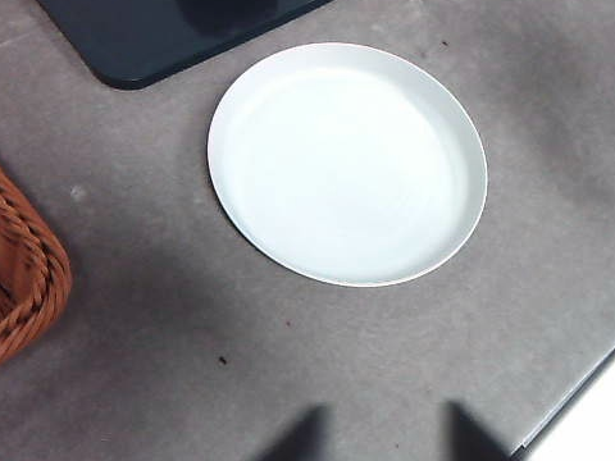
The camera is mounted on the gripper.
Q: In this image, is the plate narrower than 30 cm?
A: yes
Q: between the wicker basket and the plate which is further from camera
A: the plate
